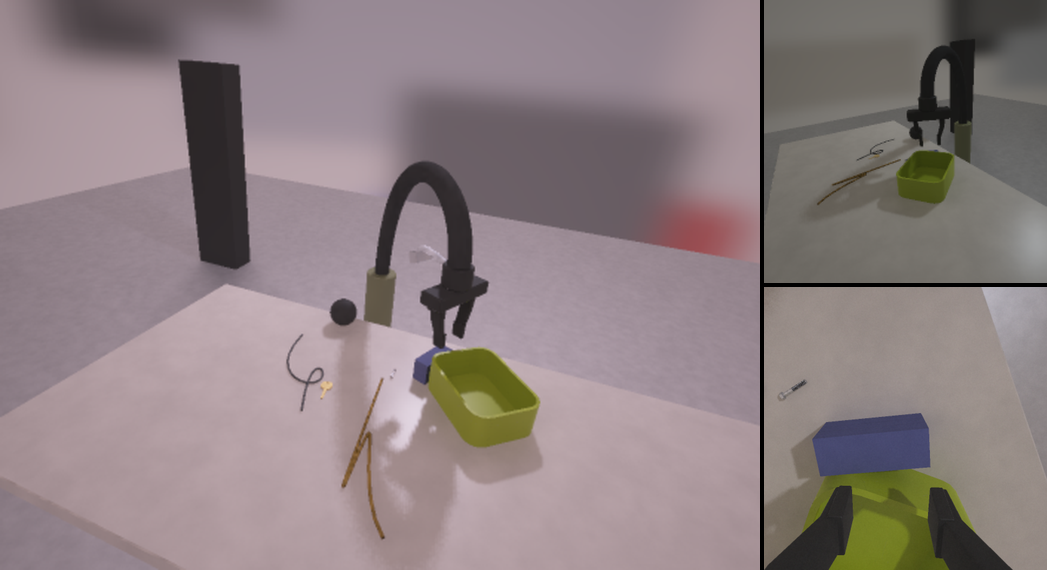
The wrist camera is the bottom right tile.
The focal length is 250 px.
Q: Current distance from fingertips to the bolt at x=792, y=389?
[a] 39 cm [b] 27 cm [c] 13 cm [d] 19 cm
A: c
Q: How far is the block at x=873, y=444 beyond where the jaws currently end, along the gripper axis?
[a] 24 cm [b] 7 cm [c] 13 cm [d] 4 cm
A: d
Q: How deep is the bin at x=887, y=536 relative to the fingertips, in the gripper's pointing direction?
[a] 9 cm [b] 6 cm
A: a
Q: Should the arm shift up or down, in the image from its camera, to be aimed at the bin at x=887, y=536?
[a] up [b] down
A: b
Q: What direction, left or right, puts the gripper in line with the block at x=873, y=444?
[a] left [b] right
A: a
